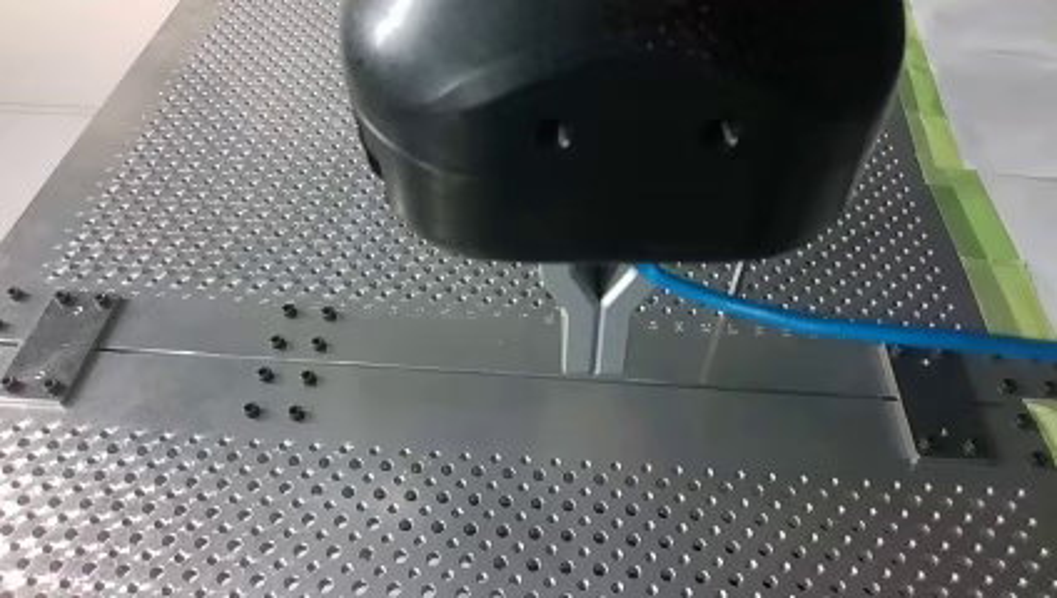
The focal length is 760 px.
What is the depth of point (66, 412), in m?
0.516
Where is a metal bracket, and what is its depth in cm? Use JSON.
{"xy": [46, 367], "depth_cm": 53.3}
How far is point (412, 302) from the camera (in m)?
0.586
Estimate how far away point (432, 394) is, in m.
0.531
